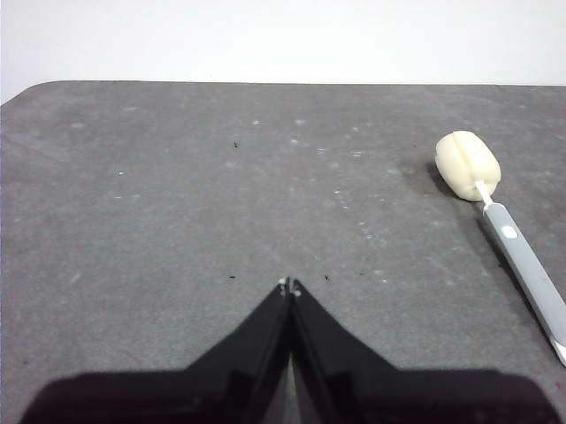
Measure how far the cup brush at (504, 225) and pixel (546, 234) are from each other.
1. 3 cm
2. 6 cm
2. 6 cm

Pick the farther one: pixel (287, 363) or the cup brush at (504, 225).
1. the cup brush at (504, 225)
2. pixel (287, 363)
1. the cup brush at (504, 225)

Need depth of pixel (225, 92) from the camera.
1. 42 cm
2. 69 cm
2. 69 cm

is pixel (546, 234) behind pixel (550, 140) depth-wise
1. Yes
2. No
2. No

